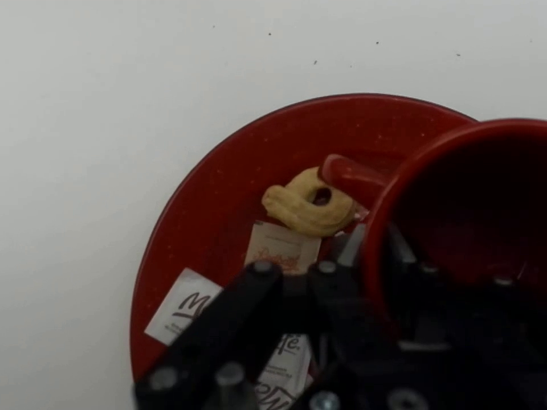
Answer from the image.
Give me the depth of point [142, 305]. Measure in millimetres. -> The depth is 244 mm.
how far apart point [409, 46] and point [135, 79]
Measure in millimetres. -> About 185 mm apart.
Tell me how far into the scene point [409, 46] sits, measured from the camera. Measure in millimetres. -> It's roughly 272 mm from the lens.
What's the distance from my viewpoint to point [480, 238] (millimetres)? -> That's 199 mm.
